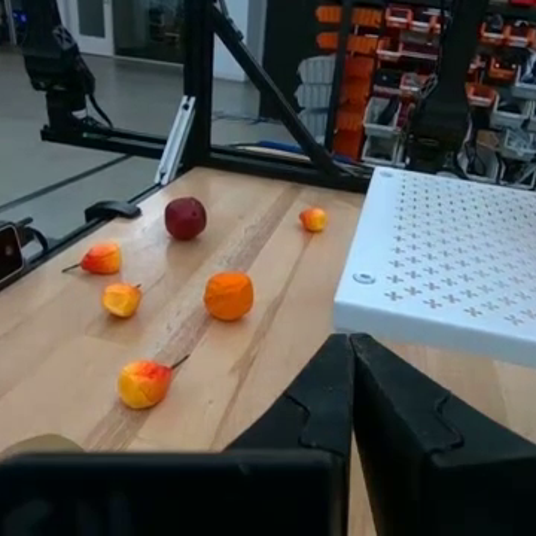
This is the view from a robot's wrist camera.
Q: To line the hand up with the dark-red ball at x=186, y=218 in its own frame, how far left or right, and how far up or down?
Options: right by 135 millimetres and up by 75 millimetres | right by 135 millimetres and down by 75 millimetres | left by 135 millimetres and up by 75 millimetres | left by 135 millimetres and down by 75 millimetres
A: left by 135 millimetres and down by 75 millimetres
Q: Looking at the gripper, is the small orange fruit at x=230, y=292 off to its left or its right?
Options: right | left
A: left
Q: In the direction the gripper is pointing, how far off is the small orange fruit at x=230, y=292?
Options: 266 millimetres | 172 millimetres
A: 266 millimetres
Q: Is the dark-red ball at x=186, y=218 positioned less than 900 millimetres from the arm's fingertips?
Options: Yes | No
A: Yes
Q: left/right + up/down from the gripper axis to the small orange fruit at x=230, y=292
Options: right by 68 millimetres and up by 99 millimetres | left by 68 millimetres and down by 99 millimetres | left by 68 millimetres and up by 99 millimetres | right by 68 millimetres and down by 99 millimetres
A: left by 68 millimetres and down by 99 millimetres
